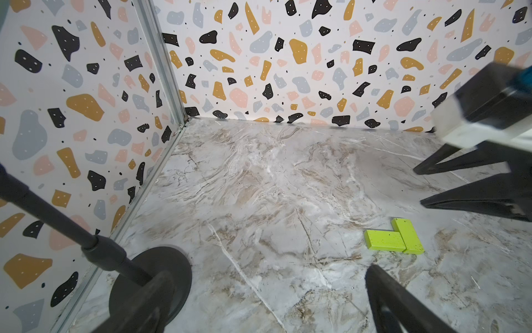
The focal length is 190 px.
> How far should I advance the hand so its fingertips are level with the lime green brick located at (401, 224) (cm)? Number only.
20.6
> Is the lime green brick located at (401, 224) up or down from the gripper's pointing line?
down
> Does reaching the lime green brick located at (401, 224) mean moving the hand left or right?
right
